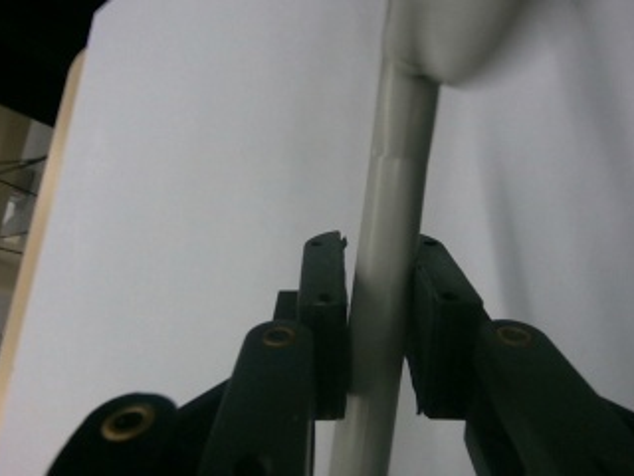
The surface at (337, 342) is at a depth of 7.8 centimetres.
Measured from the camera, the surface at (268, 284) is 22.4 centimetres away.
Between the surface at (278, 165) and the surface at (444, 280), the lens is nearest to the surface at (444, 280).
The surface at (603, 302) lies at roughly 13.5 centimetres from the camera.
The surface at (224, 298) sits 24.1 centimetres from the camera.
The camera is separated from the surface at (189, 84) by 33.5 centimetres.
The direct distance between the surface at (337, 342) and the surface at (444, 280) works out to 2.3 centimetres.
